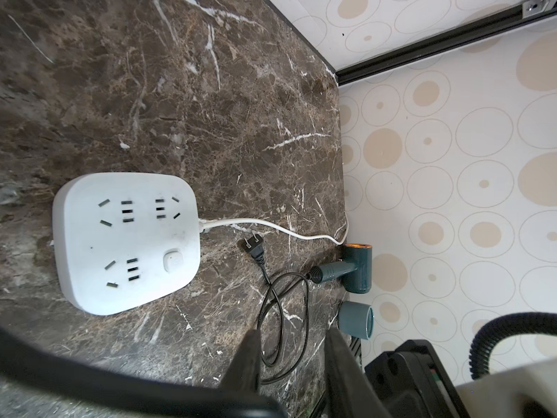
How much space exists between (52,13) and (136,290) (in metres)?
0.197

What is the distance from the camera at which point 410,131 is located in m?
0.604

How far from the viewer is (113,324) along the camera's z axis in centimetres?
20.0

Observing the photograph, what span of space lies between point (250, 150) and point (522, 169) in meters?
0.591

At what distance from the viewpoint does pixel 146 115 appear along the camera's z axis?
0.227 meters

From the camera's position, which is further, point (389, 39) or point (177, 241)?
point (389, 39)

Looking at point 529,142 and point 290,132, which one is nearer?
point 290,132

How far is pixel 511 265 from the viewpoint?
502 mm

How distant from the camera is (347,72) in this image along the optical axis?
2.166ft

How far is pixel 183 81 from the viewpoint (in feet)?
0.846

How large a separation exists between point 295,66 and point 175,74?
0.274m

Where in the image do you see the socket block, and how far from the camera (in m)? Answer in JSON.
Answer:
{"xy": [126, 242], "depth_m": 0.182}

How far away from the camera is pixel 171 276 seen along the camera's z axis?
0.210 m

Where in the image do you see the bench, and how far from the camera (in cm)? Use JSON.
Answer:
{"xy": [213, 108], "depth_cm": 28.9}

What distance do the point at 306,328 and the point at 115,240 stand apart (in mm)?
384

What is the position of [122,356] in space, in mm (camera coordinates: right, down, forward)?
(-131, 116, 205)

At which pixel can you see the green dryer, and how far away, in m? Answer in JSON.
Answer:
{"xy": [354, 269], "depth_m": 0.561}

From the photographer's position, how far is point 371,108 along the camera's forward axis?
65.7 centimetres

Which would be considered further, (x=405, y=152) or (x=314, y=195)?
(x=405, y=152)

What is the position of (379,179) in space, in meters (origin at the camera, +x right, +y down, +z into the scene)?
(0.291, -0.078, 0.658)
